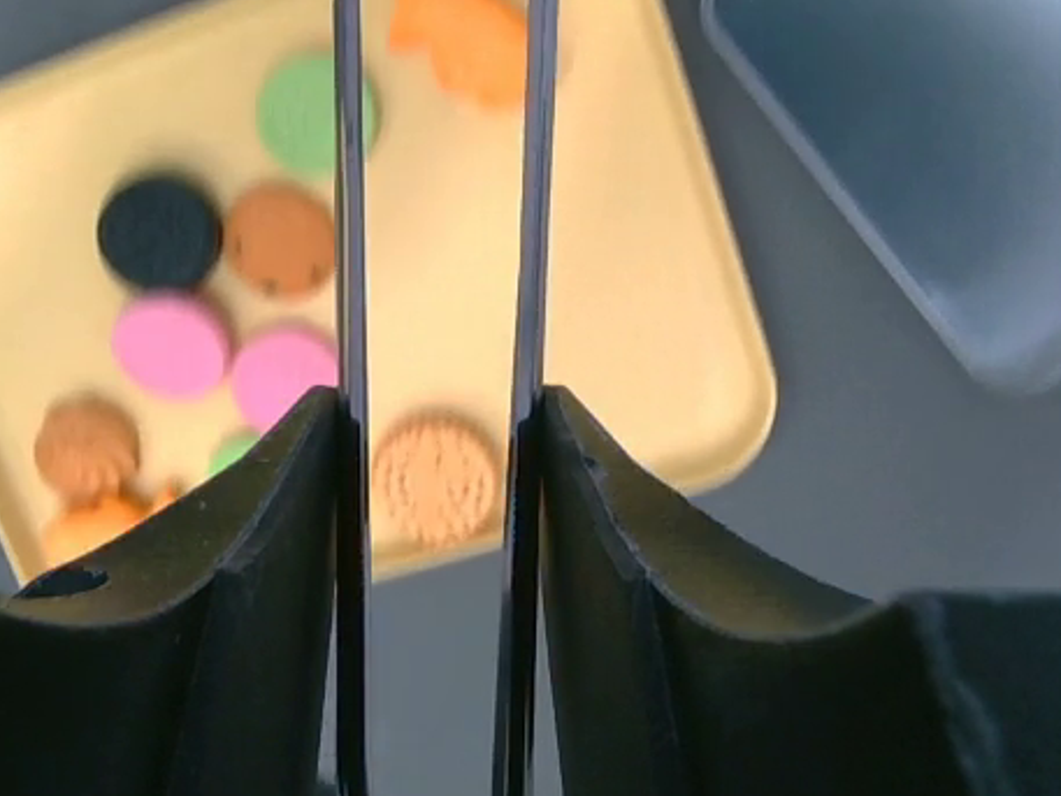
Vertical direction of the black cookie at (156, 221) from the orange swirl cookie at (435, 472) in the frame: up
For it to be horizontally centred in the picture, the black cookie at (156, 221) would have to travel to the right.
If the robot picked up the orange swirl cookie at (435, 472), it would carry it to the black cookie at (156, 221) by moving it to the left in the frame.
